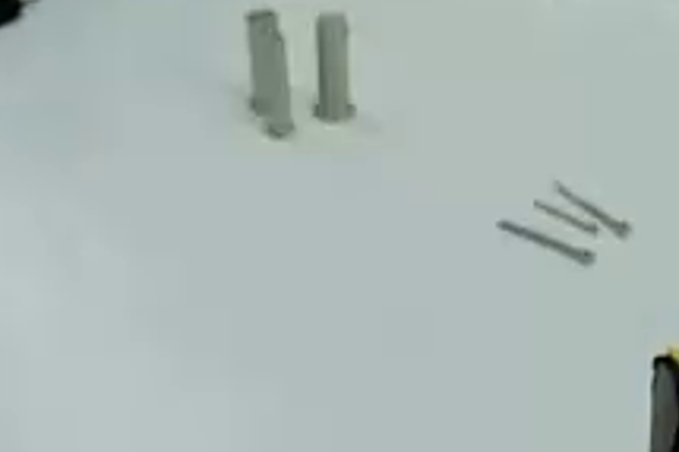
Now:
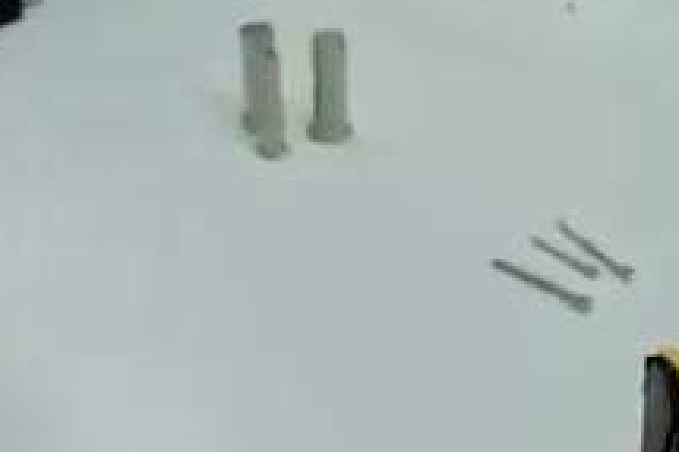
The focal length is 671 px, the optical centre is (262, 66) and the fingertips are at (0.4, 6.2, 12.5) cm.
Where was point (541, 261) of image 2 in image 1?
[544, 220]
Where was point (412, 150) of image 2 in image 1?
[414, 126]
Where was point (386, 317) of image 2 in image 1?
[400, 282]
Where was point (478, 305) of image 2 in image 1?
[484, 273]
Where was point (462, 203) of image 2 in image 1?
[463, 175]
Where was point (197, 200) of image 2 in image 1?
[210, 182]
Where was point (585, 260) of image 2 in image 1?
[585, 219]
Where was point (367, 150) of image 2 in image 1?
[371, 127]
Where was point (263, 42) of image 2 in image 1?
[269, 28]
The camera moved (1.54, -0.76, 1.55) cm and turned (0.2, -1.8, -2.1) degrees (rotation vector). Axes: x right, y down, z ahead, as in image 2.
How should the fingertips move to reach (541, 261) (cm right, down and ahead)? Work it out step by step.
Same point in image 1: (544, 220)
Lens distortion: too large to triangulate
Depth ≈ 28.8 cm
Right of the camera ≈ 13.2 cm
Down from the camera ≈ 9.2 cm
Offset = (right, down, depth) - fingertips = (13.2, 9.2, 28.8) - (0.4, 6.2, 12.5) = (12.8, 3.0, 16.3) cm
Between the fingers? no
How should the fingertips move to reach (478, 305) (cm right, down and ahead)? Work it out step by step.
Same point in image 1: (484, 273)
Lens distortion: too large to triangulate
Depth ≈ 27.1 cm
Right of the camera ≈ 9.5 cm
Down from the camera ≈ 10.5 cm
Offset = (right, down, depth) - fingertips = (9.5, 10.5, 27.1) - (0.4, 6.2, 12.5) = (9.1, 4.3, 14.6) cm
Between the fingers? no
